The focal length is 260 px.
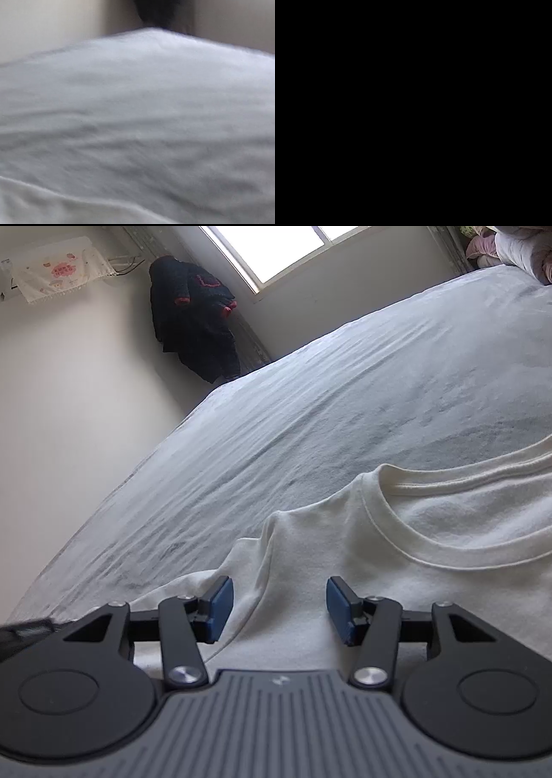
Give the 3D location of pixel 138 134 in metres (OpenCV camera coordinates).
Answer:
(0.001, 0.026, 0.299)

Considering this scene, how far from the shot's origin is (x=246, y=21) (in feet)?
6.538

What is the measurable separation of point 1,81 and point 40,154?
0.394 metres

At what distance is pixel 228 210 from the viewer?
185 millimetres

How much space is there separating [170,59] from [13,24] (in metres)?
1.139

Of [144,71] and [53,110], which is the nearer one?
[53,110]

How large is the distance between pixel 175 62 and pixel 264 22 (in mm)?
1704

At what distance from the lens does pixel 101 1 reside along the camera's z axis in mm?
1880

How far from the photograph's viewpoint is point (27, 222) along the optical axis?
17.3 cm

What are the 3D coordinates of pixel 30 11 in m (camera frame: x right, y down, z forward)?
(-0.626, -0.652, 1.456)

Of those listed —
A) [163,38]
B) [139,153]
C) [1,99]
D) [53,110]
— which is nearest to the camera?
[139,153]

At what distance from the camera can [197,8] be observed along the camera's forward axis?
2210 mm

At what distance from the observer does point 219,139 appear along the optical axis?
0.287 meters

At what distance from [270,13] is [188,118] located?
2.013m

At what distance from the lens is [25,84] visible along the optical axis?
1.700 ft

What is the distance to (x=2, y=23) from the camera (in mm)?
1323

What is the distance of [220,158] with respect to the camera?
0.252 meters

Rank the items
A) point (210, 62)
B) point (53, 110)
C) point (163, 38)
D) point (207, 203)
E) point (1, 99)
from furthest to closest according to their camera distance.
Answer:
point (163, 38), point (210, 62), point (1, 99), point (53, 110), point (207, 203)

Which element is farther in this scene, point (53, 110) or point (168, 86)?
point (168, 86)

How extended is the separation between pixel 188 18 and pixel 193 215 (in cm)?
225.6

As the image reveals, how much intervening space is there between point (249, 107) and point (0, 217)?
14.12 inches

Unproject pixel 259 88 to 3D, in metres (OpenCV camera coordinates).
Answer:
(0.234, -0.055, 0.472)

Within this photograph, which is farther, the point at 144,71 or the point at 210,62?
the point at 210,62
